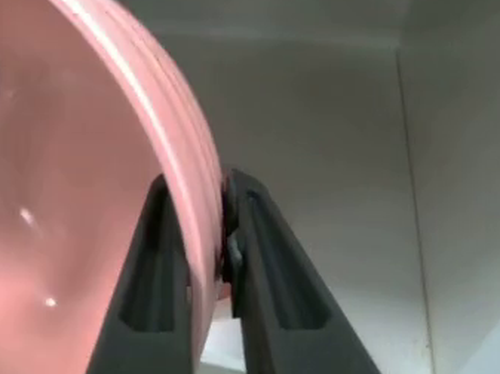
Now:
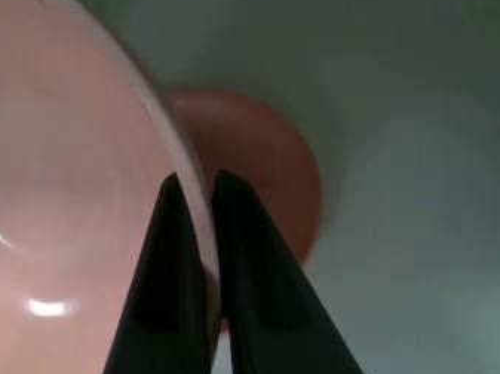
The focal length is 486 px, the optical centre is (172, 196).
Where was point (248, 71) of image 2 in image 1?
[238, 161]
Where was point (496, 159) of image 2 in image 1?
[379, 230]
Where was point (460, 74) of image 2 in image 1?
[365, 182]
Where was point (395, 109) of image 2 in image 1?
[326, 196]
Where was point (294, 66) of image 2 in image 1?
[268, 162]
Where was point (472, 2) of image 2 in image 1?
[375, 144]
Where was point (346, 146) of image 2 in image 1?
[296, 212]
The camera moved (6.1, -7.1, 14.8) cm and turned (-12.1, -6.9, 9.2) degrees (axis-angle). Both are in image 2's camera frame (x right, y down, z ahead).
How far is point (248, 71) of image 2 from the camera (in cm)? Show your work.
Same point in image 1: (238, 161)
Lens distortion: small
Without the rotation = (238, 161) rotated by (12.1, 6.9, -9.2) degrees = (287, 37)
Shift in x = 287 - 248 = 39 px
Pixels from centre = 287 - 172 = 115 px
Depth = (focal length * move right - pixels from centre * move ahead) / shift = (486 * 6.1 - 115 * 14.8) / 39 = (2964.6 - 1702) / 39 = 1262.6 / 39 = 32.4 cm
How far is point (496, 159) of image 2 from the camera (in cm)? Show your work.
Same point in image 1: (379, 230)
Lens distortion: small
Without the rotation = (379, 230) rotated by (12.1, 6.9, -9.2) degrees = (451, 85)
Shift in y = 85 - 159 = -74 px
Pixels from centre = 85 - 196 = -111 px
Depth = (focal length * move down - pixels from centre * move ahead) / shift = (486 * (-7.1) - (-111) * 14.8) / (-74) = (-3450.6 - (-1642.8)) / (-74) = -1807.8 / (-74) = 24.4 cm
